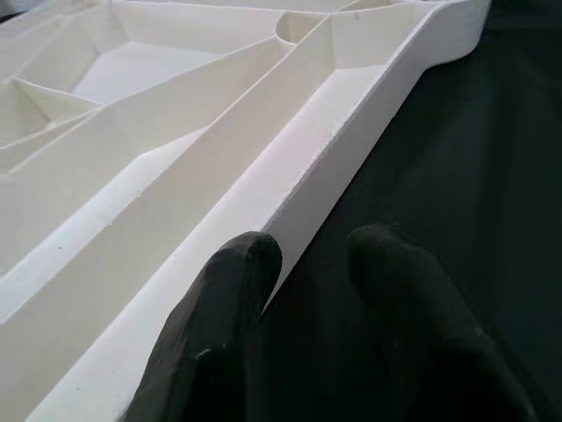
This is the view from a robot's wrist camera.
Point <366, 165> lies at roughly 16.5 cm from the camera.
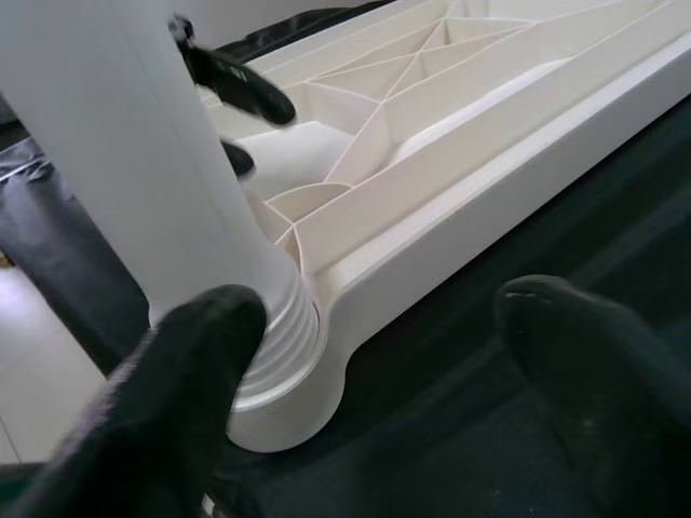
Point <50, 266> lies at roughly 30.8 cm from the camera.
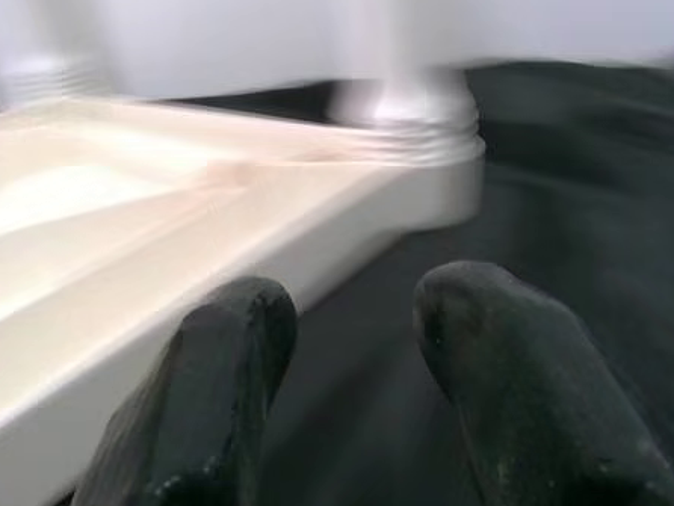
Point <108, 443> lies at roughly 6.3 cm from the camera.
